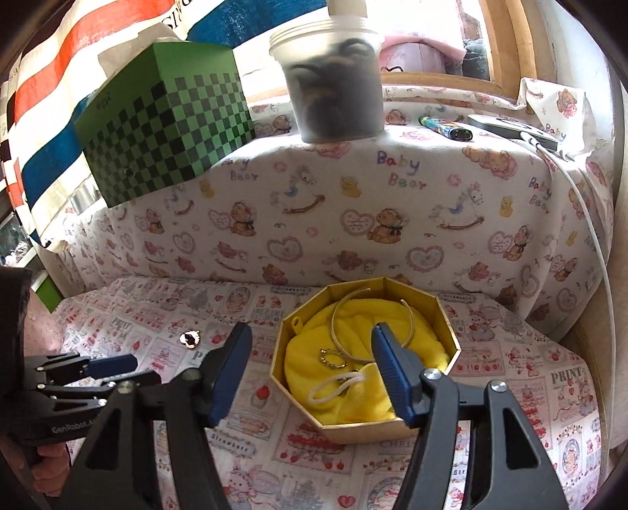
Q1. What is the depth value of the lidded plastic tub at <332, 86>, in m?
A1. approximately 0.142 m

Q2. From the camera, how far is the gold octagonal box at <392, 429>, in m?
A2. approximately 0.104 m

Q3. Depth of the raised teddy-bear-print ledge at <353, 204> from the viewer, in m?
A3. approximately 0.184 m

